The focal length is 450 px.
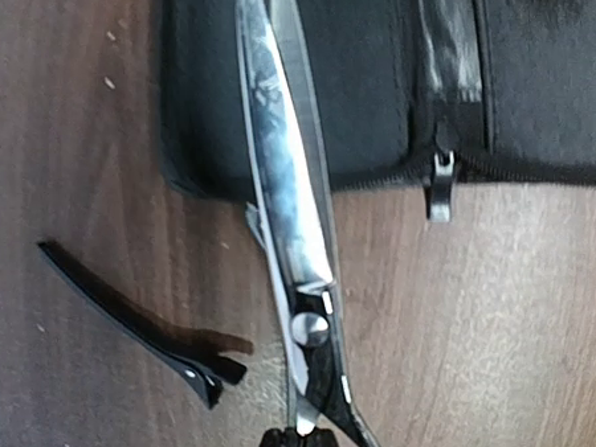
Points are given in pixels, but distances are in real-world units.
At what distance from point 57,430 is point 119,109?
185 mm

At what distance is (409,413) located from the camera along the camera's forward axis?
0.607ft

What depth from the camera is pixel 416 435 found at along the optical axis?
0.187 metres

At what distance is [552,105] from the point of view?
0.142 meters

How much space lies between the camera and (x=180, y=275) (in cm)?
18.8

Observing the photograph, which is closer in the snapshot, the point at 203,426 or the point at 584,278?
the point at 584,278

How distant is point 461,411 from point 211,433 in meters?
0.119

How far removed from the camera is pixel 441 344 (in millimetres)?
178

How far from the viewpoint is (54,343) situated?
204 mm

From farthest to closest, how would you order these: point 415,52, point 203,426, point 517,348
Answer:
1. point 203,426
2. point 517,348
3. point 415,52

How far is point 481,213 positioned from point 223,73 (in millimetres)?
113

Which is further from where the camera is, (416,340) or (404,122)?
(416,340)

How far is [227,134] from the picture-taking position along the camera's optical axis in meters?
0.161

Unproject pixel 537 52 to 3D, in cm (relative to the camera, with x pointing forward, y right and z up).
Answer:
(14.1, 8.9, 6.3)

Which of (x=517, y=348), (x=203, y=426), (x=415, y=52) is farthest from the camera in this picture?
(x=203, y=426)

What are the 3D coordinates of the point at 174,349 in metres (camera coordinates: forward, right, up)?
(0.184, -0.054, -0.055)

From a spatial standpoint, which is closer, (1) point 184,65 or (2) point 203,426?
(1) point 184,65

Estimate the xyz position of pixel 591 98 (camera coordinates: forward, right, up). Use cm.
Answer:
(13.6, 10.9, 4.6)

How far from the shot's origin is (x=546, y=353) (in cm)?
17.3

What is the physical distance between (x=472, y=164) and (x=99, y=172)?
0.156m

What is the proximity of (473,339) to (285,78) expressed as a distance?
14.7cm

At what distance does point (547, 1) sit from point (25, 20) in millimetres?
235

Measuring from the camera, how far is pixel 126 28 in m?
0.174
